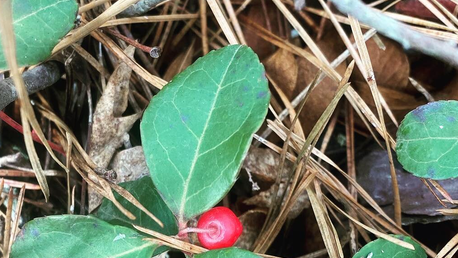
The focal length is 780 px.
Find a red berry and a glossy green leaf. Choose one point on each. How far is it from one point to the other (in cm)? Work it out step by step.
Red berry: pixel (219, 228), depth ≈ 15.1 cm
Glossy green leaf: pixel (203, 128), depth ≈ 15.1 cm
Difference in the image plane ≈ 2.0 cm
Depth difference = 15.1 − 15.1 = 0.0 cm
Total distance = √(difference in the image plane² + depth difference²) = √(2.0² + 0.0²) = 2.0 cm
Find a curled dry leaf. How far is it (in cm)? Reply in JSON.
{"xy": [111, 120], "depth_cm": 17.9}
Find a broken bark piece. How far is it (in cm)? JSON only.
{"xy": [417, 187], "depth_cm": 17.9}
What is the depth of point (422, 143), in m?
0.158
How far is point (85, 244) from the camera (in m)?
0.153
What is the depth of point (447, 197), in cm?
17.2
